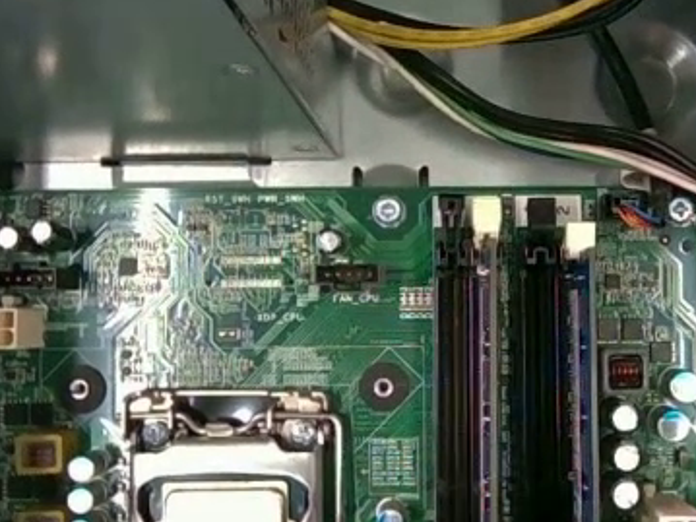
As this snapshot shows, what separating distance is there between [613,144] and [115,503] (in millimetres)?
150

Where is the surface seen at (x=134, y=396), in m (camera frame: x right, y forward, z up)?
(-0.052, 0.195, -0.033)

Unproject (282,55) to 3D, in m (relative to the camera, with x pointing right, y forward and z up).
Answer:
(-0.011, 0.133, 0.035)

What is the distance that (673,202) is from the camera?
183 millimetres

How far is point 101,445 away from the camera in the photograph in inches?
7.72

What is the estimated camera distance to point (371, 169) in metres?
0.20

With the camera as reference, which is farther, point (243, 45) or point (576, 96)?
point (576, 96)

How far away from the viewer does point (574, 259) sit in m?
0.17

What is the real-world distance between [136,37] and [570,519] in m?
0.13

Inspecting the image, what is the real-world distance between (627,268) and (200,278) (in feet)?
0.35

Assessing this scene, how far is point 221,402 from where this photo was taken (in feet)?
0.63

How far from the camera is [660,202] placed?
18.1 cm

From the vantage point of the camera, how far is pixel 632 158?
0.18 meters

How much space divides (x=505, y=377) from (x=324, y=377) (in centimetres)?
4.5

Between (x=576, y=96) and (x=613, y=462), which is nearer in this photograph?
(x=613, y=462)

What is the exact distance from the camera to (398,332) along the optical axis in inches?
7.50

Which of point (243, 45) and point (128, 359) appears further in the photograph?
point (128, 359)

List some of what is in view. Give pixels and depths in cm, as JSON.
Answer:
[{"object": "motherboard", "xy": [256, 266], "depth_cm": 19.6}]
